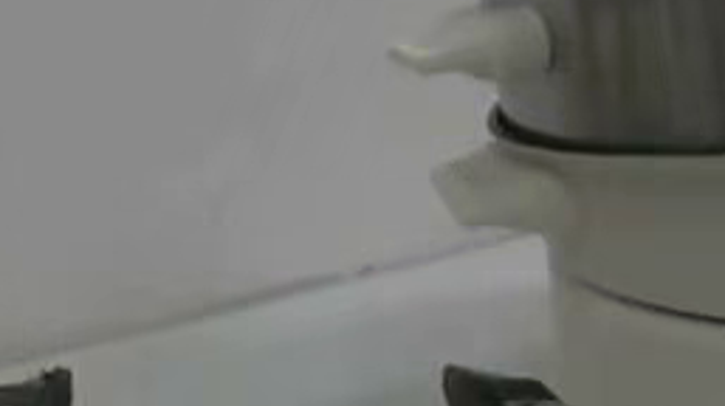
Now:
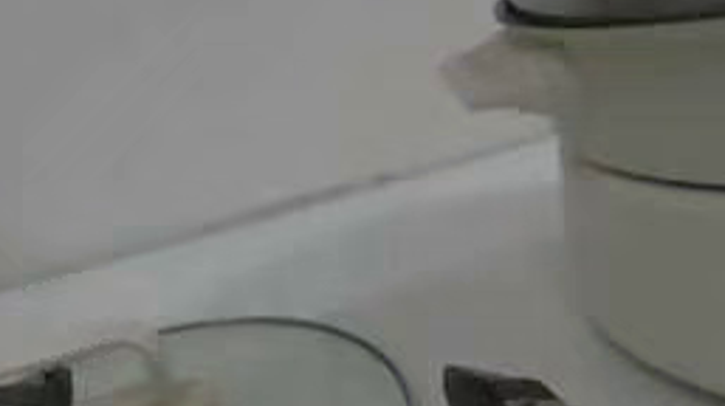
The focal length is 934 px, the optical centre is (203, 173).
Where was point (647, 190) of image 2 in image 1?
[642, 316]
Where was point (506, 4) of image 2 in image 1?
[498, 115]
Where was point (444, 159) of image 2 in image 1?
[427, 252]
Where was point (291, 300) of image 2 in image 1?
[273, 397]
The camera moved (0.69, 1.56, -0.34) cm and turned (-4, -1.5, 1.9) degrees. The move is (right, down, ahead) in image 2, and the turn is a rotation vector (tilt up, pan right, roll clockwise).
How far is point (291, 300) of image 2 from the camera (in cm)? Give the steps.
Same point in image 1: (273, 397)
Lens distortion: small
Without the rotation = (273, 397) rotated by (4, 1.5, -1.9) degrees = (303, 327)
Disparity in y = 327 - 300 = 27 px
Pixels from centre = 327 - 173 = 154 px
Depth = (focal length · move down - pixels from centre · move ahead) / disparity = (934 · 1.56 - 154 · (-0.34)) / 27 = (1457.04 - (-52.36)) / 27 = 1509.4 / 27 = 55.9 cm
